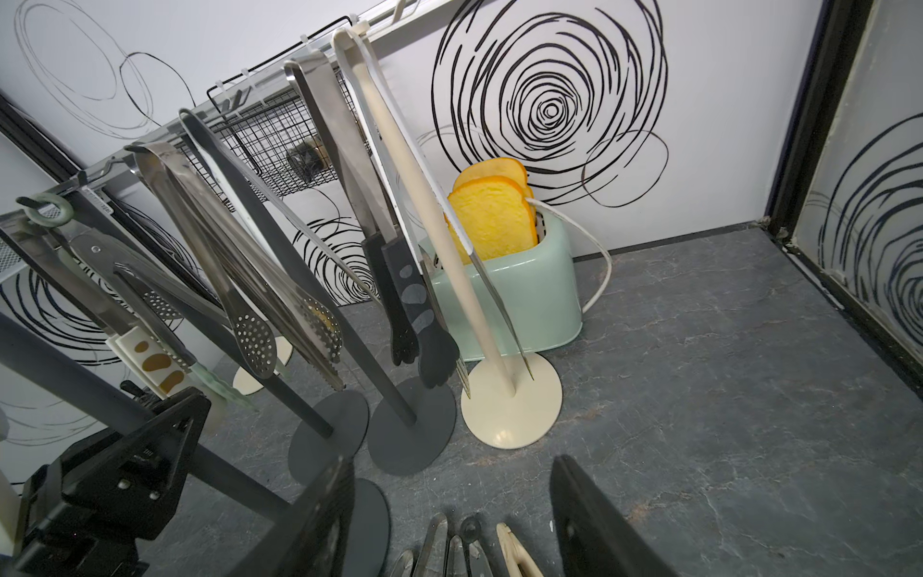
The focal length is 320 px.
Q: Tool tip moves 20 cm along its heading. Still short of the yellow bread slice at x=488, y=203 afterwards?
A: Yep.
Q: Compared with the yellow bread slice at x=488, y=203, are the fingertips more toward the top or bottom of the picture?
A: Bottom.
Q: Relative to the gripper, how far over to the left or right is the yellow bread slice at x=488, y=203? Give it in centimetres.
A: Right: 4.0 cm.
